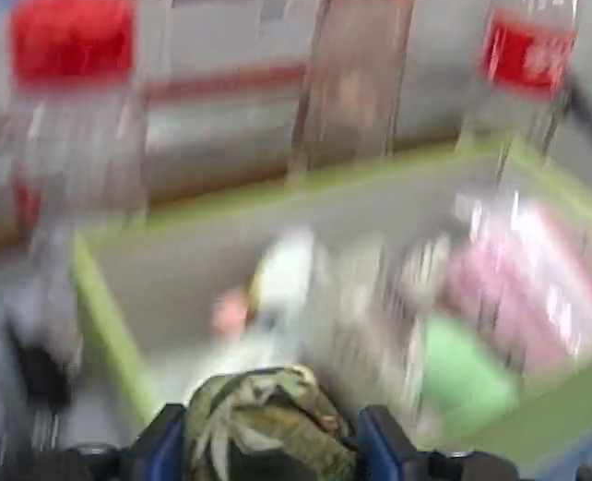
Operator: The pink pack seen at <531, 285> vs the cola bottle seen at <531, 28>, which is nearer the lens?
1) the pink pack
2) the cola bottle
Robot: 1) the pink pack
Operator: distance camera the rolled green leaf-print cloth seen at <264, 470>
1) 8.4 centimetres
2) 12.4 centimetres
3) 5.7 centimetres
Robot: 2) 12.4 centimetres
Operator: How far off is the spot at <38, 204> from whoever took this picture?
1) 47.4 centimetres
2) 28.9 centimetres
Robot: 2) 28.9 centimetres
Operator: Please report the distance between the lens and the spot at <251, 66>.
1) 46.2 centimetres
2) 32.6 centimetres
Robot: 1) 46.2 centimetres
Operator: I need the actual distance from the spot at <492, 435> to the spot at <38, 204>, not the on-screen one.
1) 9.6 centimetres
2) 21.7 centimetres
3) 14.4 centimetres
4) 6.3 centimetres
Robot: 2) 21.7 centimetres
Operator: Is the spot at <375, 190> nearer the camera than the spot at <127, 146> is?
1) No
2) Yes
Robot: 1) No
